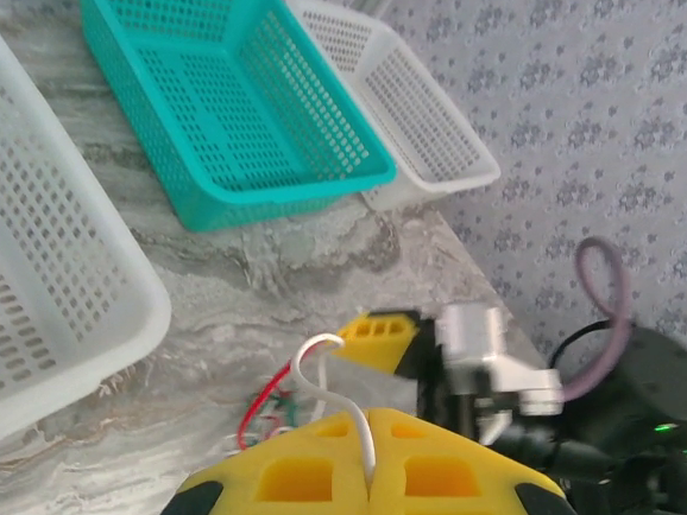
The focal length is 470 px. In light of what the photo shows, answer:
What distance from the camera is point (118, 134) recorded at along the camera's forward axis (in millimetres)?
487

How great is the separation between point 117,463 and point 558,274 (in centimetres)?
65.1

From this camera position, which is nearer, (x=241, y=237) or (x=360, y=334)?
(x=360, y=334)

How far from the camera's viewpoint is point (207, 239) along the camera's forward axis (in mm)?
478

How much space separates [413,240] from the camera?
2.221ft

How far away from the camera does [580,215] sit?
0.686 metres

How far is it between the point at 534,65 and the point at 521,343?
1.364 feet

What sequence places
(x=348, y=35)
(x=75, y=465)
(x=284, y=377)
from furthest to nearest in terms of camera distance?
(x=348, y=35) → (x=284, y=377) → (x=75, y=465)

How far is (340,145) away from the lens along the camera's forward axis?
1.914 feet

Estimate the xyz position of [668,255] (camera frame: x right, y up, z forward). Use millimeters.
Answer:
(450, 2, 623)

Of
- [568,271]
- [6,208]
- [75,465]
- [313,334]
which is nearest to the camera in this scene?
[75,465]

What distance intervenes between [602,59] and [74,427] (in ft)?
2.396

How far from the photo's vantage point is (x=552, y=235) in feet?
2.363

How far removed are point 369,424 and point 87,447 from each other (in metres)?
0.321

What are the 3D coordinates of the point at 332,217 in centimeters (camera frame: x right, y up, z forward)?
(-1.4, 5.1, 60.4)

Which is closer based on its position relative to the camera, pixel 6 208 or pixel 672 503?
pixel 672 503

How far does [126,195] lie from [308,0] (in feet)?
1.333

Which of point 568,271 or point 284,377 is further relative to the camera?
point 568,271

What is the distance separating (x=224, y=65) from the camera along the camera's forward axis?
0.645m

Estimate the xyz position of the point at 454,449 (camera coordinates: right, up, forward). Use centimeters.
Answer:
(1.7, -3.0, 7.2)

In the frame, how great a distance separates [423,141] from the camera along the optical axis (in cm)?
79.9

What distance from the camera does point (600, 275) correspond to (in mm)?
686
